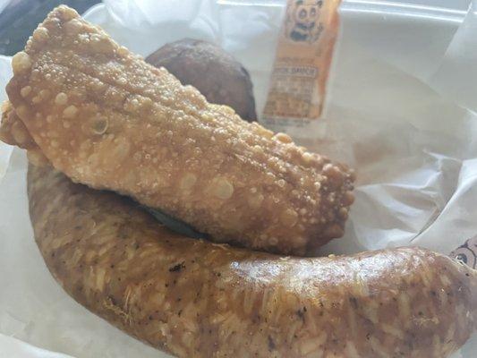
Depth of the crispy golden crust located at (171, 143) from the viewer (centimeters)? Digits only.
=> 31.5
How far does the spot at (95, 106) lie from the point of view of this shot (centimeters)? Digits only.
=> 31.3
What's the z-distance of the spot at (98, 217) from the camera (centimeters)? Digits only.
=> 32.7
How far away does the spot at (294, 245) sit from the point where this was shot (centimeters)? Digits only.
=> 33.2
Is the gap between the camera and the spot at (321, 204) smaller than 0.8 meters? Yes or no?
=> yes
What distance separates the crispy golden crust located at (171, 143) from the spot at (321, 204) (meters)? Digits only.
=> 0.058
